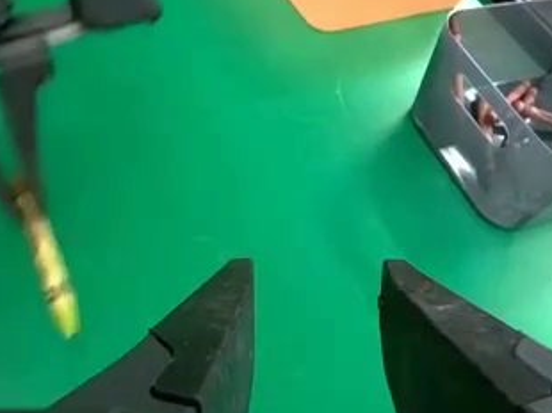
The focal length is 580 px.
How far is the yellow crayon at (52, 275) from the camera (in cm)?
28.1
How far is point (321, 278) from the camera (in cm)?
33.8
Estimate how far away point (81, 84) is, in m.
0.384
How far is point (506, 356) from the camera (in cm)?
7.0
